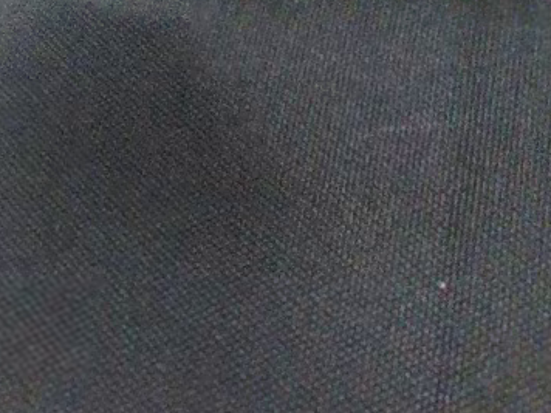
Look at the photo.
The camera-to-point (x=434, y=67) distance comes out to 5 in.
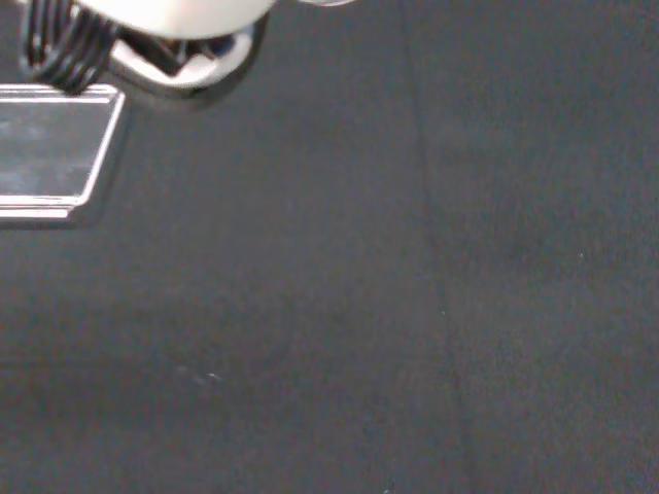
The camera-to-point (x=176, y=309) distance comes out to 11 in.
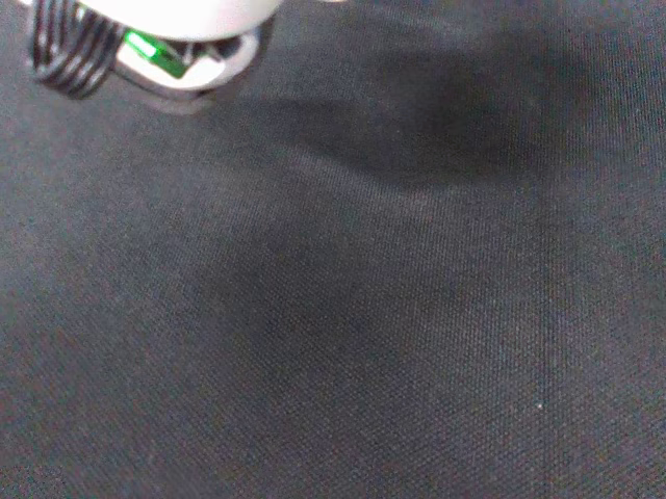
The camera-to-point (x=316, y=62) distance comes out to 7 in.
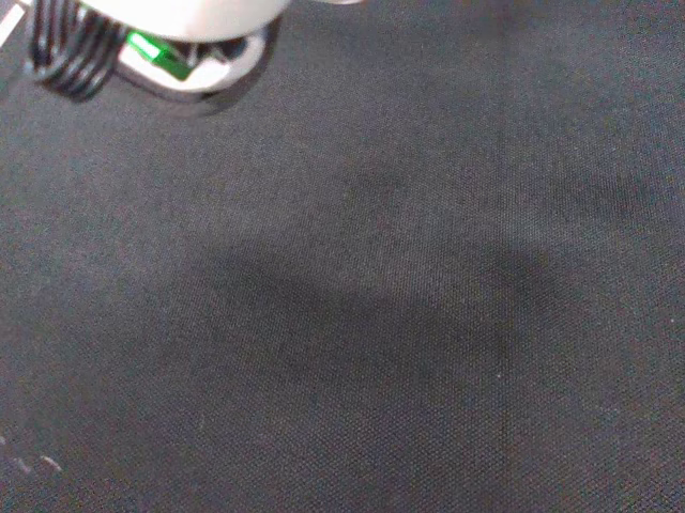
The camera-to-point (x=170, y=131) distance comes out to 8 in.
